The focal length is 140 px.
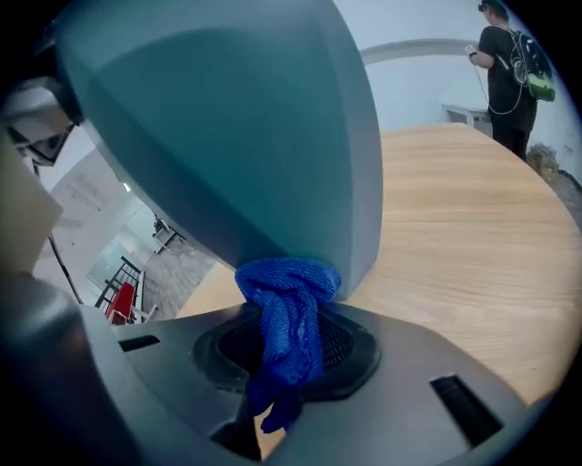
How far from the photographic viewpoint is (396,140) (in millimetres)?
379

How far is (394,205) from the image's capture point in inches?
7.79

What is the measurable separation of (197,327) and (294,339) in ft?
0.19

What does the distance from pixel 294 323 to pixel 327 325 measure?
0.067 ft

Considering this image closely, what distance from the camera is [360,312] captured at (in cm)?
7.9

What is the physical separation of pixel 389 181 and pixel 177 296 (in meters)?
2.70

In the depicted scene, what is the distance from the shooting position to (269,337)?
71mm

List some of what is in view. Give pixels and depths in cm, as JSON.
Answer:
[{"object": "blue cloth", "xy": [290, 309], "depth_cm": 7.9}]

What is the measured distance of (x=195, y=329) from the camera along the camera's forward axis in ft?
0.20

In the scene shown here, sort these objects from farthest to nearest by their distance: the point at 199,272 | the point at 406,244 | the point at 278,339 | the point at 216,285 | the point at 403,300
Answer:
the point at 199,272 → the point at 216,285 → the point at 406,244 → the point at 403,300 → the point at 278,339

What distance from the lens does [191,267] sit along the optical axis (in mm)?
2180

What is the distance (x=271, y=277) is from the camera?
0.09 m

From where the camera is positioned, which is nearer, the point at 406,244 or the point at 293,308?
the point at 293,308

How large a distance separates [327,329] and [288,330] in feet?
0.08

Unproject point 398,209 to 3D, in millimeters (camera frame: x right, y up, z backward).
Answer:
(176, 35, -188)

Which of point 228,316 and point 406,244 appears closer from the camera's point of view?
point 228,316

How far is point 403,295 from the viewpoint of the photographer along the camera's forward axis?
11.9cm

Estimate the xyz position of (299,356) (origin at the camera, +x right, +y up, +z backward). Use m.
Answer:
(0.006, -0.078, -0.068)
